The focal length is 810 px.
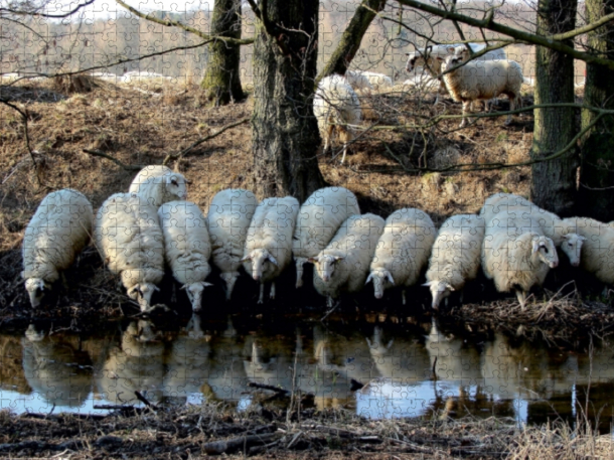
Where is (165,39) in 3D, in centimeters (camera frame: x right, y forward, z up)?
(-216, 1224, 290)

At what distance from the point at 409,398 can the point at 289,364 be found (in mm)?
1531

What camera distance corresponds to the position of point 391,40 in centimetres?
662

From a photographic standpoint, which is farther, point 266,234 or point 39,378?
point 266,234

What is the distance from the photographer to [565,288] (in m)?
10.2

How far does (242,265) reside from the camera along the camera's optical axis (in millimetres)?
10681

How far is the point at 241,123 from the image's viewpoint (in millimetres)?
13272

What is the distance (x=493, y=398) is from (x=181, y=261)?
4621 millimetres

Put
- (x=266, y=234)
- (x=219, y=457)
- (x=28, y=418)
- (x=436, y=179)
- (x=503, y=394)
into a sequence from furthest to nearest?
(x=436, y=179), (x=266, y=234), (x=503, y=394), (x=28, y=418), (x=219, y=457)

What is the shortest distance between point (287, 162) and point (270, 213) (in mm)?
1391

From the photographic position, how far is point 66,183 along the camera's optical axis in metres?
13.4

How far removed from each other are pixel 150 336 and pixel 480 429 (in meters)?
4.49

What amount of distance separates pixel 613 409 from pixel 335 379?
2.44 m

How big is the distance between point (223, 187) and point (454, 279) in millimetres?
4521

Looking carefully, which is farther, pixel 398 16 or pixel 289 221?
pixel 289 221

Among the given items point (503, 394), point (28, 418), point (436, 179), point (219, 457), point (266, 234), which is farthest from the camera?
point (436, 179)

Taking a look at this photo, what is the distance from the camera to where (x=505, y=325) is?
9556 mm

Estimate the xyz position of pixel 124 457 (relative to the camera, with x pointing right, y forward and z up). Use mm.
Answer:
(-1154, 5147, -1435)

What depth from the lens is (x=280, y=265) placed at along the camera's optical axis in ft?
34.2

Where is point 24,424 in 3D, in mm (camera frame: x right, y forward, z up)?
(-2077, 5993, -1428)

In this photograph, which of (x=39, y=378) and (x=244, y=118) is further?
(x=244, y=118)

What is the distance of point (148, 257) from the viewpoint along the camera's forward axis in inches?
401

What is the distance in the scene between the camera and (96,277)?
34.9ft
